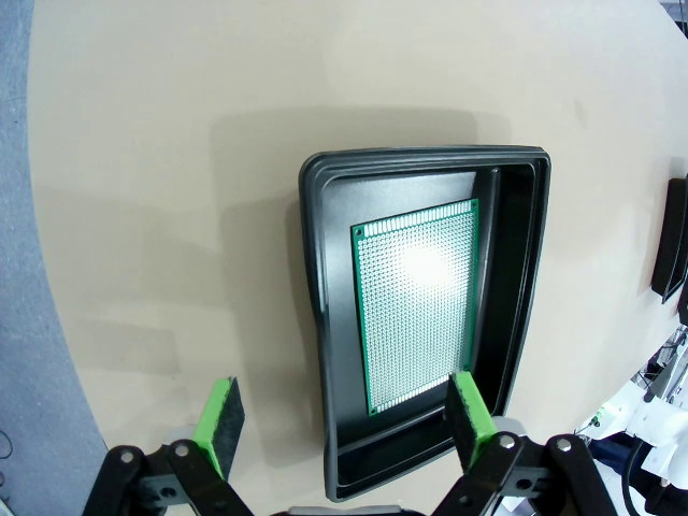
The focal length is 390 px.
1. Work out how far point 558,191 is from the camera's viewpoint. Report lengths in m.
Looks like 0.248 metres.
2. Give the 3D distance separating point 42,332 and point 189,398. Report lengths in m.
Just about 0.986 metres.
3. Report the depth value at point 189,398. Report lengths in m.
Depth: 0.167 metres.
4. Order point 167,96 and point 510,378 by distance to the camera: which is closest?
Looks like point 167,96.
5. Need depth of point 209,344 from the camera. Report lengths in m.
Depth: 0.163 metres.
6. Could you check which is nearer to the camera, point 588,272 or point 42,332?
Pretty sure it's point 588,272.
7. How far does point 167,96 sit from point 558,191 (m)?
Looks like 0.253 metres.
